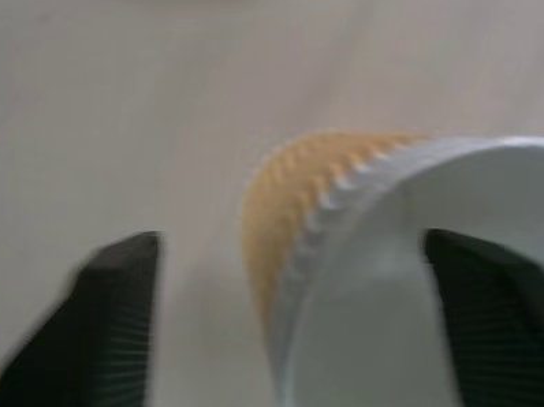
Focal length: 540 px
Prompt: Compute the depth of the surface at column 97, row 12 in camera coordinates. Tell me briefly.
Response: Somewhere near 14.5 cm.

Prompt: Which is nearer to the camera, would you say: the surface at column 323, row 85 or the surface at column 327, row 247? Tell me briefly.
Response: Going with the surface at column 327, row 247.

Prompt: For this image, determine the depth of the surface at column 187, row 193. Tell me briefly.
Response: Roughly 16.3 cm from the viewpoint.

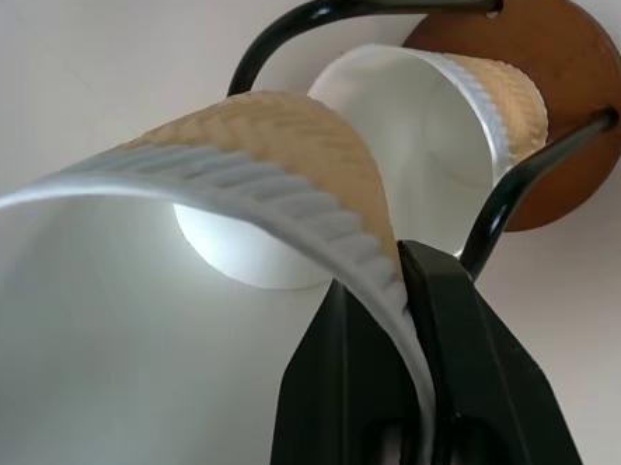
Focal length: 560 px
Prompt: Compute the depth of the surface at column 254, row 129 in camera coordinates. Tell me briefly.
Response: Somewhere near 7.9 cm.

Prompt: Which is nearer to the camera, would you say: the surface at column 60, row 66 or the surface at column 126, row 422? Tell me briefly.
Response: Going with the surface at column 126, row 422.

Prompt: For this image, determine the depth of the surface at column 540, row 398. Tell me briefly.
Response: Roughly 6.1 cm from the viewpoint.

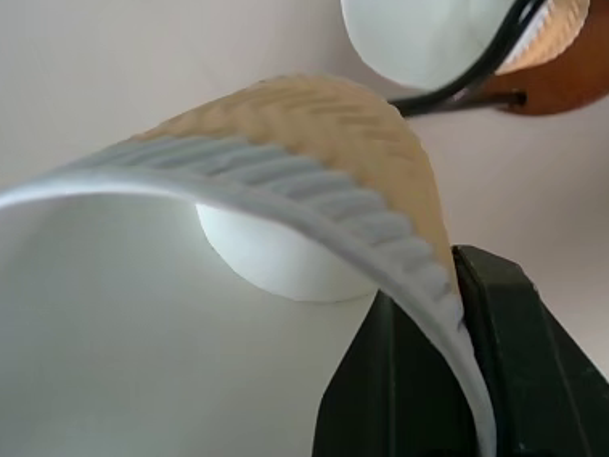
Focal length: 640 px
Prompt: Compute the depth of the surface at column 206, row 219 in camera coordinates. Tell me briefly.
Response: Somewhere near 13.3 cm.

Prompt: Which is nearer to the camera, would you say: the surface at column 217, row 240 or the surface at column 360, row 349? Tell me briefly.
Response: Going with the surface at column 360, row 349.

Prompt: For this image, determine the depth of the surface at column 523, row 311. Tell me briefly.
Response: Roughly 6.8 cm from the viewpoint.

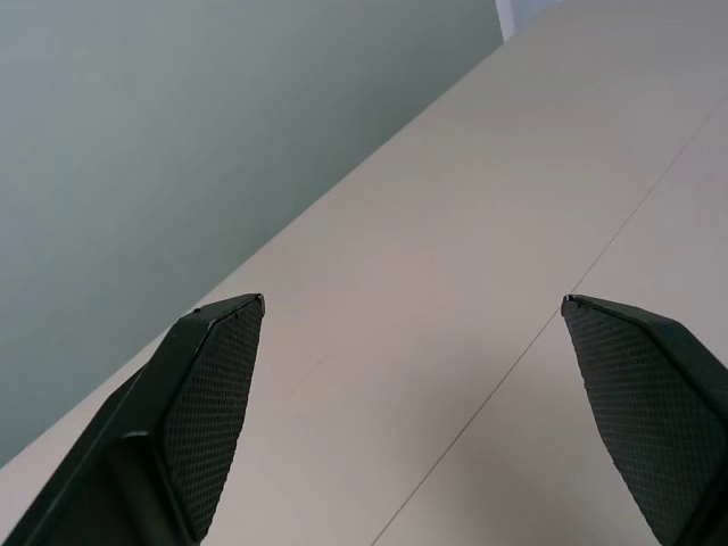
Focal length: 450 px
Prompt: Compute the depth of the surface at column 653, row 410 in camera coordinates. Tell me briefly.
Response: Somewhere near 7.1 cm.

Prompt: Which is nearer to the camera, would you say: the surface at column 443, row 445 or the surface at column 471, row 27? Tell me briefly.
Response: Going with the surface at column 443, row 445.

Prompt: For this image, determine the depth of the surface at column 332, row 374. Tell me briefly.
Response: Roughly 39.8 cm from the viewpoint.

